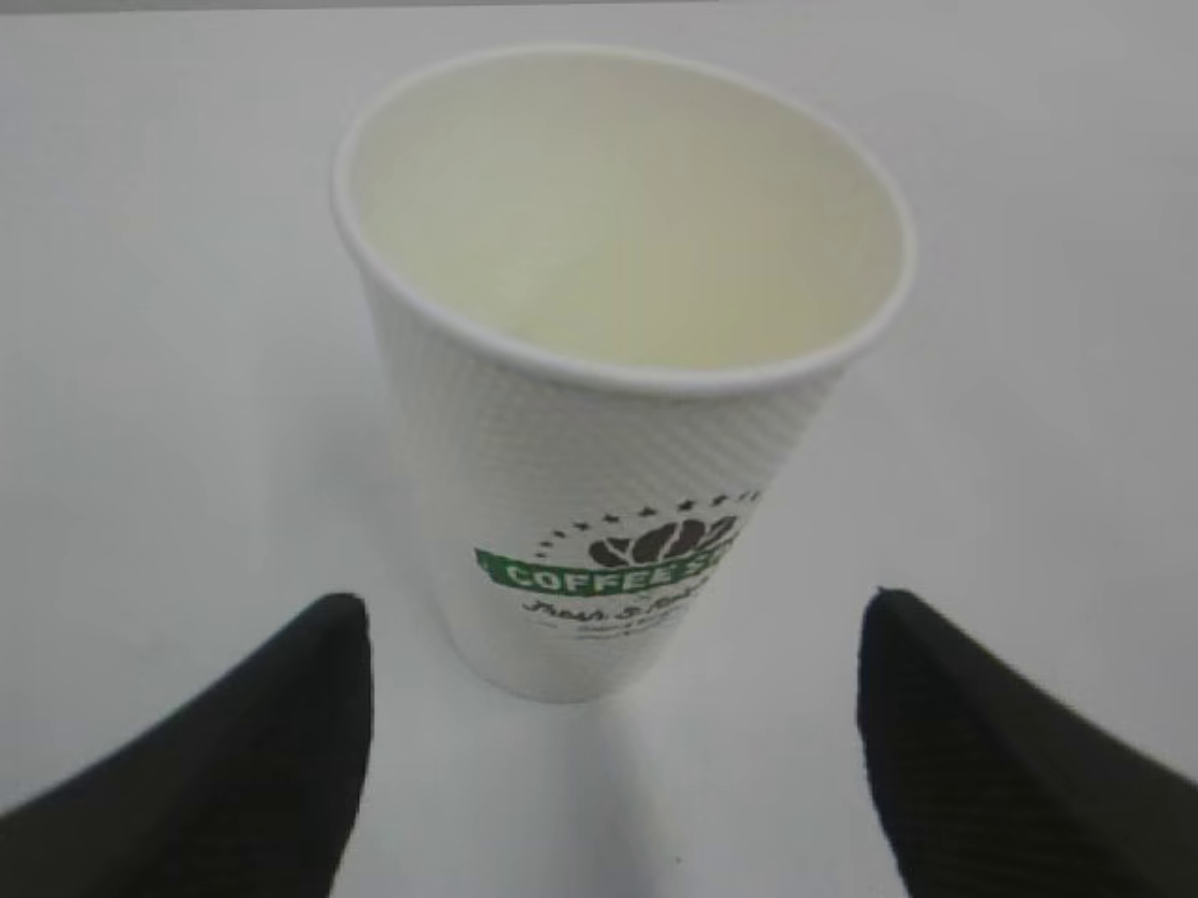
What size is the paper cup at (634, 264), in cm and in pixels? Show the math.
Actual size ≈ 9.7 cm
Edge pixels: (576, 48), (715, 567)
Apparent size = √((715 − 576)² + (567 − 48)²) = 537 px
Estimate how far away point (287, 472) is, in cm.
24.3
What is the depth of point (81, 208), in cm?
30.5
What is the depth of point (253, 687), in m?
0.09
